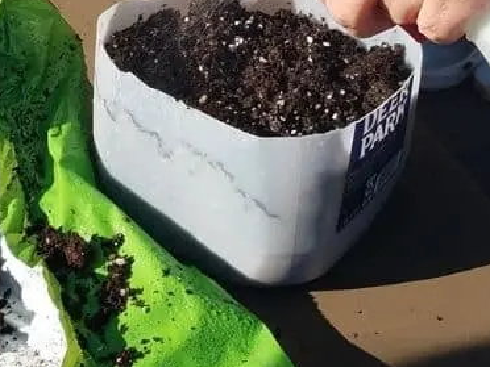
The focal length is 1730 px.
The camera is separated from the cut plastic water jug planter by 32 inches.
